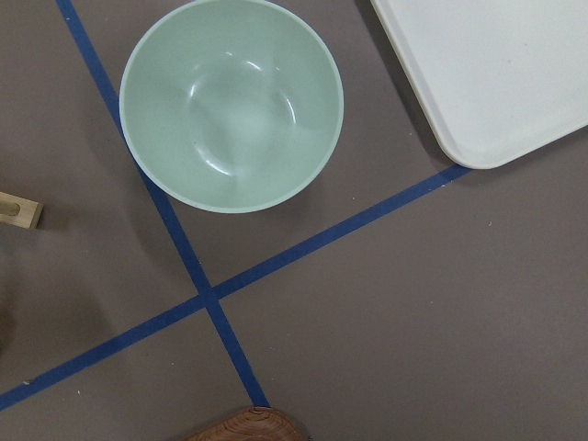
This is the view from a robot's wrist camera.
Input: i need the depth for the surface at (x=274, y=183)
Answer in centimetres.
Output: The surface at (x=274, y=183) is at a depth of 27.8 cm.
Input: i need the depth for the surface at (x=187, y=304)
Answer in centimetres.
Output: The surface at (x=187, y=304) is at a depth of 30.1 cm.
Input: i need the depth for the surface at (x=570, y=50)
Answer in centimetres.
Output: The surface at (x=570, y=50) is at a depth of 32.9 cm.
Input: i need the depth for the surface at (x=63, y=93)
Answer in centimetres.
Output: The surface at (x=63, y=93) is at a depth of 30.5 cm.
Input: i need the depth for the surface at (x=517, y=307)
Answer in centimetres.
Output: The surface at (x=517, y=307) is at a depth of 31.6 cm.
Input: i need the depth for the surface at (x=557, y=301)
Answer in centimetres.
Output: The surface at (x=557, y=301) is at a depth of 31.8 cm.
